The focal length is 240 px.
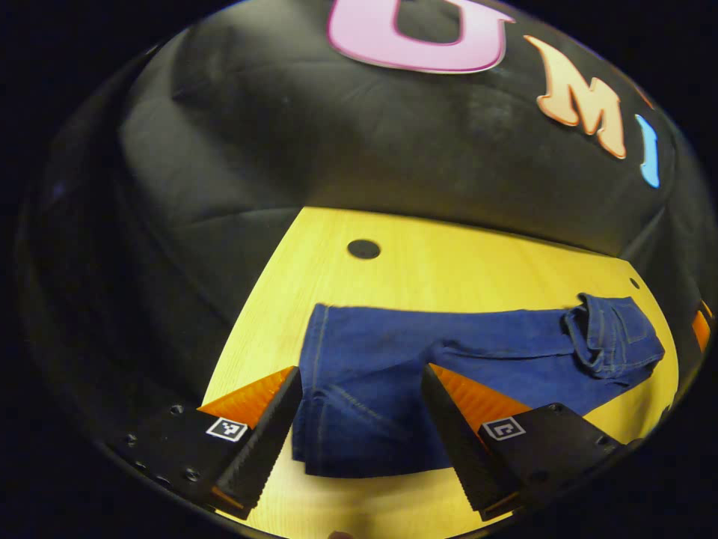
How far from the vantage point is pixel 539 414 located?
0.06 metres

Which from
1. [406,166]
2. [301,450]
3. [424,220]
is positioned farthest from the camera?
[424,220]

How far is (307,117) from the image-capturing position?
1.050 ft

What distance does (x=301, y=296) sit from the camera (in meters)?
0.31

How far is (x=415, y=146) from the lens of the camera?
1.161ft

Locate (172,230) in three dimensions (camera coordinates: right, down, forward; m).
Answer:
(-0.494, -0.118, 0.484)

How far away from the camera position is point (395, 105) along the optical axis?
298 mm

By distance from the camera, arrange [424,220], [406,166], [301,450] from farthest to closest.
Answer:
[424,220], [406,166], [301,450]

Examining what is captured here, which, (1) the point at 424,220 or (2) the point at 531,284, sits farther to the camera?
(1) the point at 424,220

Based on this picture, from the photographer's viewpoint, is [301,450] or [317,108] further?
[317,108]

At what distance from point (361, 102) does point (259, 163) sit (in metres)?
0.23

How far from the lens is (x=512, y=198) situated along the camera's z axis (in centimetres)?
39.9

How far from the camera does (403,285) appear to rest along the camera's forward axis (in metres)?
0.34

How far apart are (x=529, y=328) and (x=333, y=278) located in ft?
0.95

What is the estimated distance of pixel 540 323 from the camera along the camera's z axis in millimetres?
261

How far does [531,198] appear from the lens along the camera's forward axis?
1.273ft

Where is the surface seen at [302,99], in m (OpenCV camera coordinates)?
(-0.095, -0.318, 0.293)

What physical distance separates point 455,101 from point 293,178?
1.107 ft

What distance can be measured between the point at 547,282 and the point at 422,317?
0.29 meters

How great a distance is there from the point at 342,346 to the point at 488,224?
16.76 inches

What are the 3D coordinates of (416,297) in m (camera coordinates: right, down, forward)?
(0.079, 0.044, 0.319)

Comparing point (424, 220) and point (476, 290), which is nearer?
point (476, 290)

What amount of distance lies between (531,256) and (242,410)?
54.4cm
